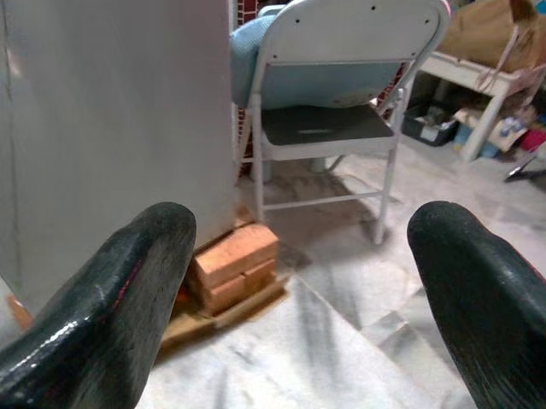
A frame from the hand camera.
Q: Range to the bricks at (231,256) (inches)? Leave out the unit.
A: 31.8
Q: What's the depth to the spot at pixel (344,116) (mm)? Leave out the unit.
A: 938
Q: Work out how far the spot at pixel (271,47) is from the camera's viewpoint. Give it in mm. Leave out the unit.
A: 689
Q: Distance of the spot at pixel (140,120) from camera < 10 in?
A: no
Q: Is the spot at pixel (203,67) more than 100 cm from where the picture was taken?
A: no
